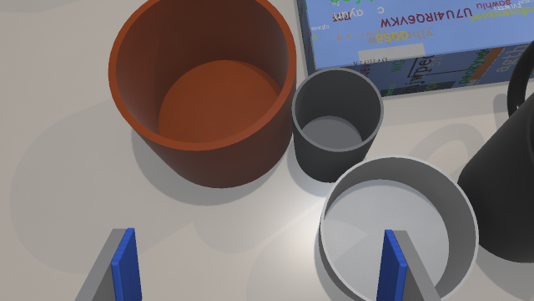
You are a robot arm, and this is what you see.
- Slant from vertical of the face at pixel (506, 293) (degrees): 90
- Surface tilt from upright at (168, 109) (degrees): 90
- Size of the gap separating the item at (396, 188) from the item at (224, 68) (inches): 1.6
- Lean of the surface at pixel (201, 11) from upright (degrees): 0
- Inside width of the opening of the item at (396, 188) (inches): 3.1
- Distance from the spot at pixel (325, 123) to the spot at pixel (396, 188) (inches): 2.4
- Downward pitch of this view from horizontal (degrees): 71
